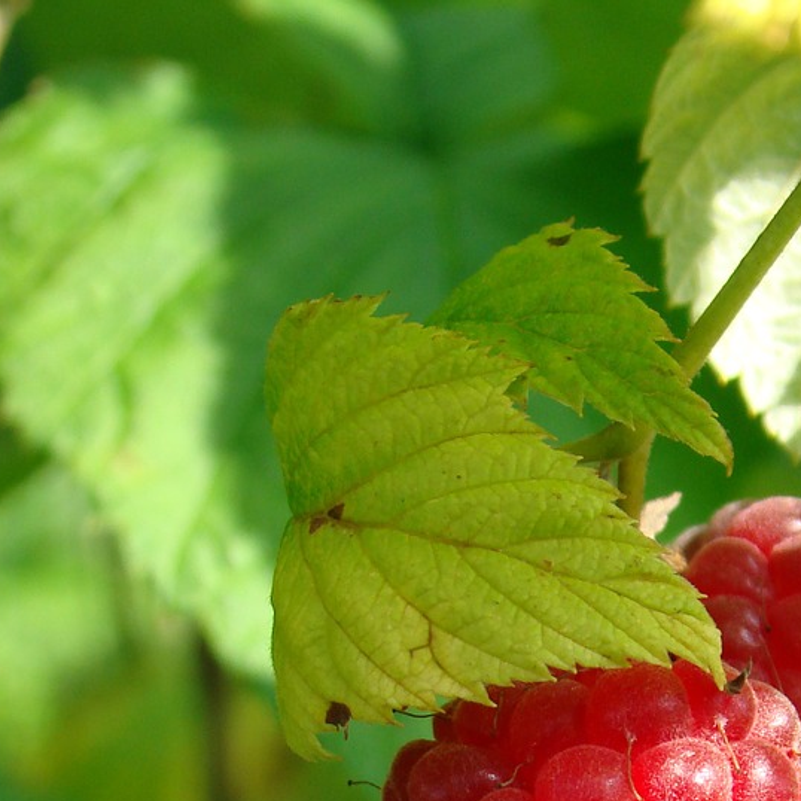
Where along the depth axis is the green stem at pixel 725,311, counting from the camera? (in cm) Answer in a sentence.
The depth of the green stem at pixel 725,311 is 11 cm.
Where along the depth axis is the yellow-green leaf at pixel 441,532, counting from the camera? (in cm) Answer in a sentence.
The depth of the yellow-green leaf at pixel 441,532 is 11 cm.
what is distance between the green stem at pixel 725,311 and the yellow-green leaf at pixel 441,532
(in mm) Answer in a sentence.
The vector from the green stem at pixel 725,311 to the yellow-green leaf at pixel 441,532 has a length of 14 mm.
